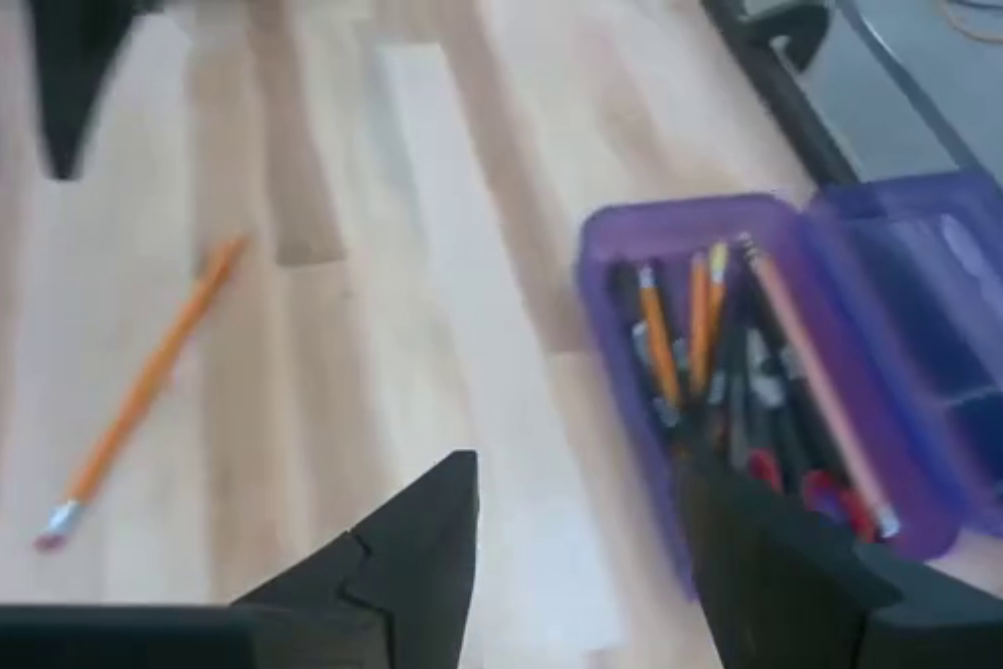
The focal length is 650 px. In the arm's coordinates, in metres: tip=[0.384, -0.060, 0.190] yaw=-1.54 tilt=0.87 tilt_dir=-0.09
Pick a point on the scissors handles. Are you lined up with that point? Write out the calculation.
Scissors handles: pixel (832, 496)
Going straight down, the gripper lands at: (477, 627)
Error right in the picture ≈ 0.178 m
Error up in the picture ≈ 0.066 m
Picture right, in the arm's axes = (cos(yaw), sin(yaw)) = (cos(-1.54), sin(-1.54)) = (0.031, -1.000)
Picture up, in the arm's axes = (-sin(yaw), cos(yaw)) = (1.000, 0.031)
Move = error right · picture right + error up · picture up = 0.178 · (0.031, -1.000) + 0.066 · (1.000, 0.031) = (0.072, -0.176) m
New position = tip + move = (0.384, -0.060) + (0.072, -0.176) = (0.456, -0.236) m
Distance to move = √(0.072² + (-0.176)²) = 0.190 m
Lined up (within 0.02 m)? 0.190 ≥ 0.02, so no
